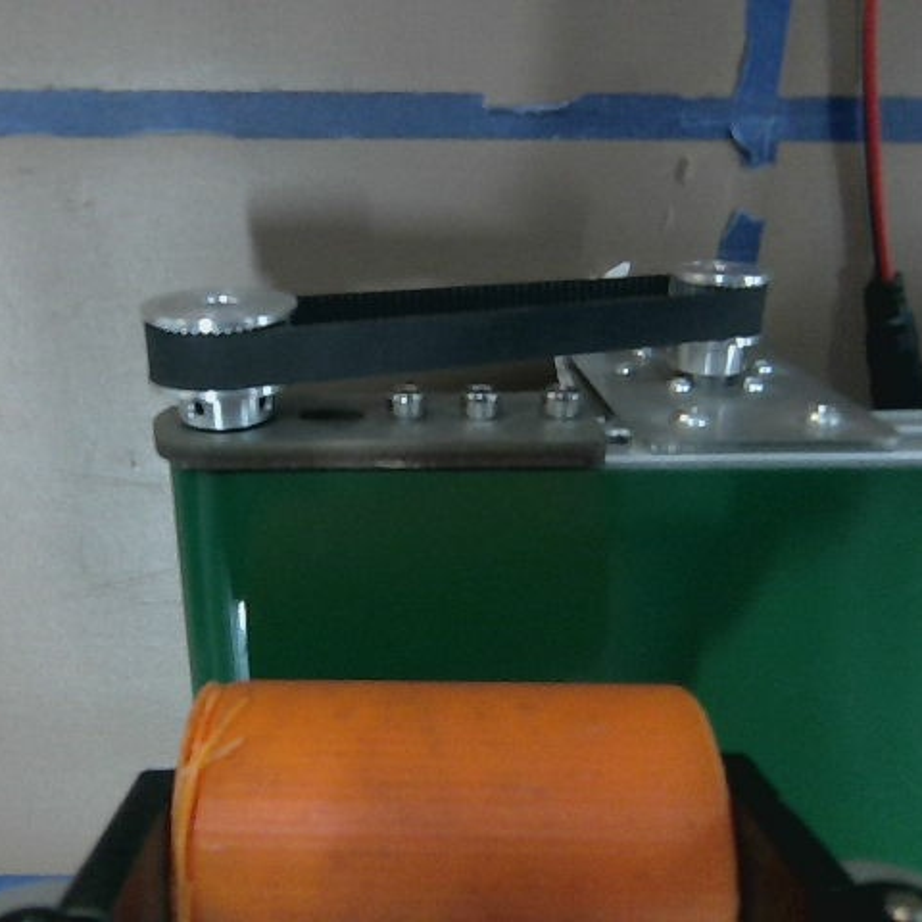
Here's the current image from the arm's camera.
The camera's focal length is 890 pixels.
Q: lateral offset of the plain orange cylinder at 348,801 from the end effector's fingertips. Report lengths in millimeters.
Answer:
15 mm left.
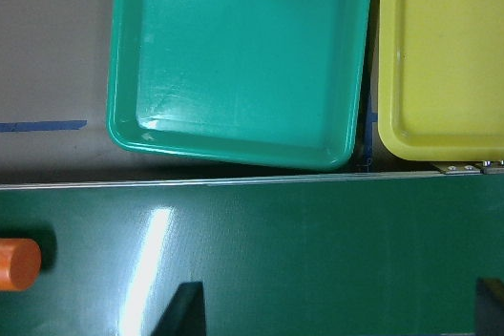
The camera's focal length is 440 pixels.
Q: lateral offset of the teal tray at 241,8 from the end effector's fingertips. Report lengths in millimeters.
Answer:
77 mm left.
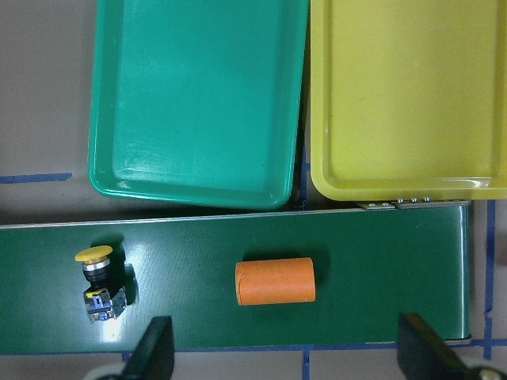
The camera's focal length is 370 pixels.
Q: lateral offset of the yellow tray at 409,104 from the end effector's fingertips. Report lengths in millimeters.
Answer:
177 mm right.
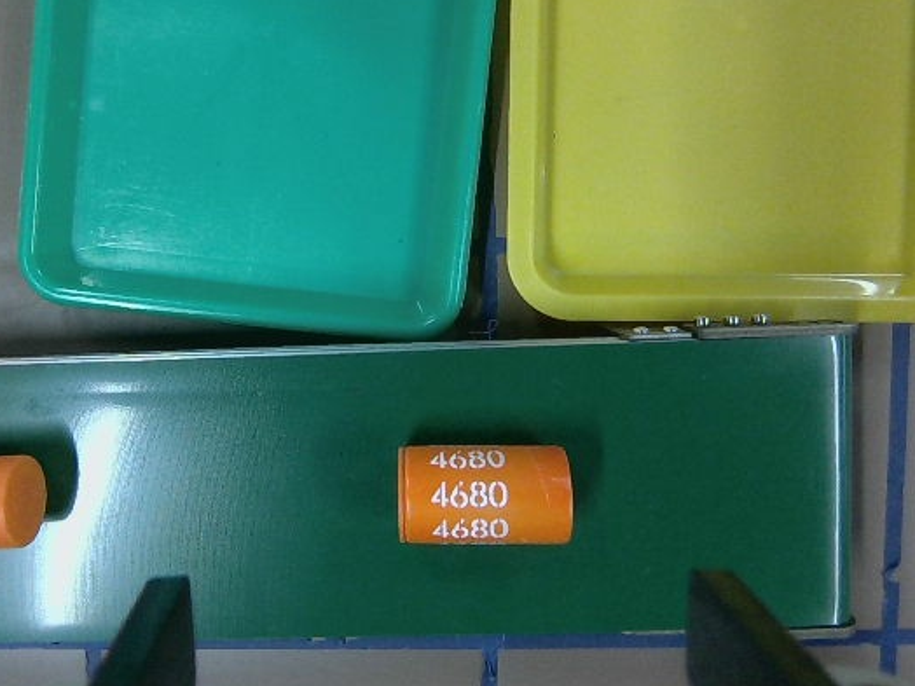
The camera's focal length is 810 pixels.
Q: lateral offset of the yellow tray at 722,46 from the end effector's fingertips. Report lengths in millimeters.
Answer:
183 mm right.
